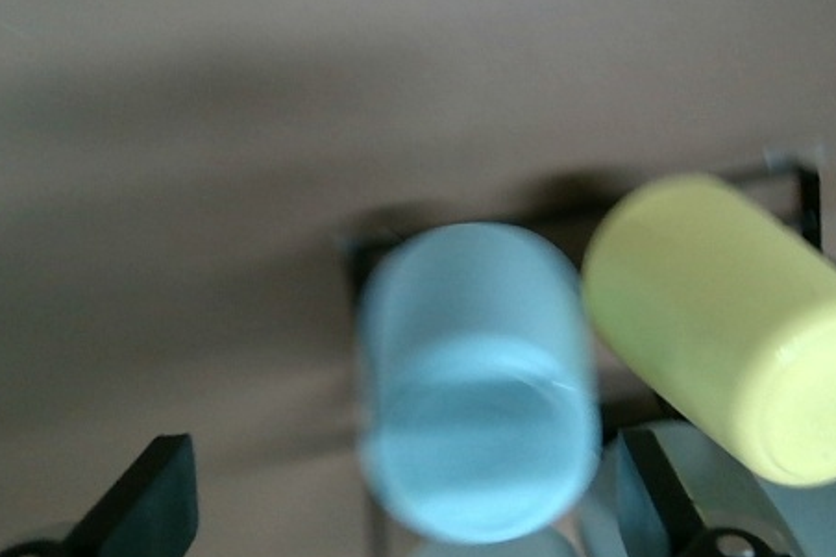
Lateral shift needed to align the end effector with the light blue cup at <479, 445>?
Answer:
1.6 centimetres to the right
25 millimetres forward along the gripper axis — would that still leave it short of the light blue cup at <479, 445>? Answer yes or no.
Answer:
No
